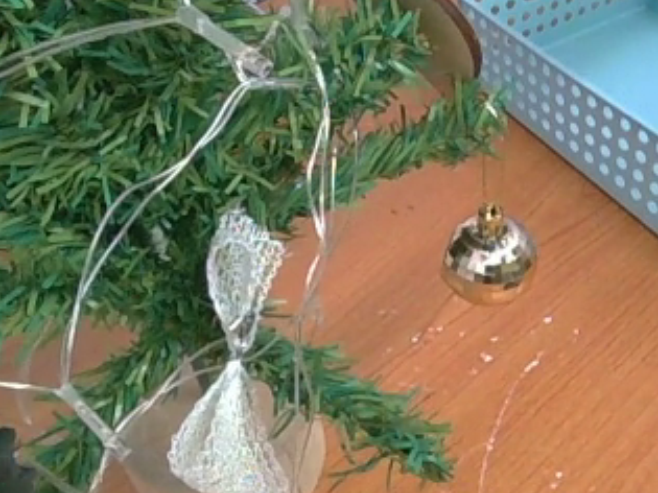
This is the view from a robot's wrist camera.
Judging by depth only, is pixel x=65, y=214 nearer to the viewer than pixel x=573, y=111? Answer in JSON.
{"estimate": true}
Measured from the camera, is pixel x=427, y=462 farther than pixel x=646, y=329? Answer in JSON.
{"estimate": false}
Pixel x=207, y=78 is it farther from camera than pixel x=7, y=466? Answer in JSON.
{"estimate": true}
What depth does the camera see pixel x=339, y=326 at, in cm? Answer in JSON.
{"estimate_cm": 48.4}
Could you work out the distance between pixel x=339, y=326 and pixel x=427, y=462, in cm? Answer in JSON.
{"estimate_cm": 22.1}
